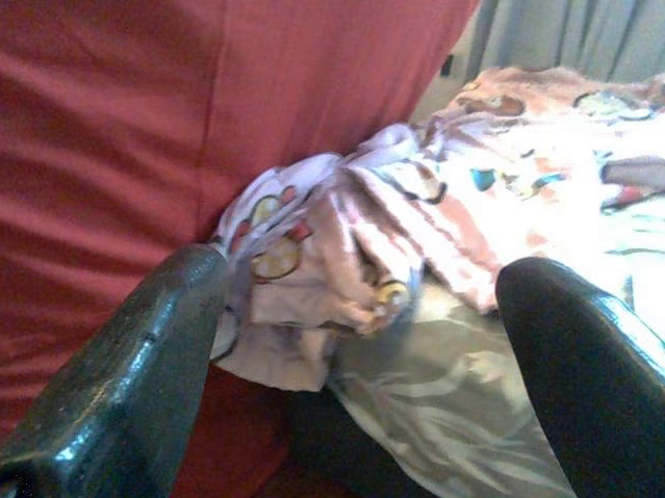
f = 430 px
Seen from the camera, the spot at pixel x=267, y=370 lies at a depth of 49 cm.
The distance from the spot at pixel x=235, y=120 to the spot at pixel x=267, y=370 is 28 cm.
The distance from the camera to the spot at pixel x=195, y=56 is 33 cm.
In this image, the depth of the spot at pixel x=235, y=120 is roughly 43 cm.
The scene depth at the spot at pixel x=553, y=313 is 8 cm.
The camera's distance to the spot at pixel x=171, y=419 comes out to 7 cm.
Measured from the camera, the spot at pixel x=124, y=74 is 29 cm away.
